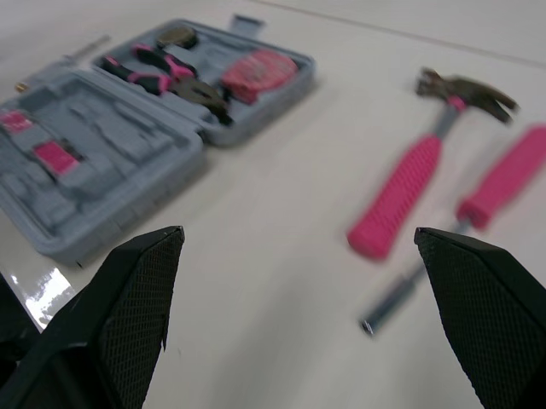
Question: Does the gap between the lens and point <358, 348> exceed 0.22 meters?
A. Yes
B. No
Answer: B.

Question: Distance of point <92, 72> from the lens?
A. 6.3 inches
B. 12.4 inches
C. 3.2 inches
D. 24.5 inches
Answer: B.

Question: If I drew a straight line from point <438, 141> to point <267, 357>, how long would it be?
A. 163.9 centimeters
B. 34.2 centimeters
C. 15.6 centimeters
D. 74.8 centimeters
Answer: C.

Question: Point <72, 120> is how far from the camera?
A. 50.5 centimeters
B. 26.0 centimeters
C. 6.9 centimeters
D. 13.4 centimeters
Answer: B.

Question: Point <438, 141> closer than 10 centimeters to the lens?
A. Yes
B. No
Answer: B.

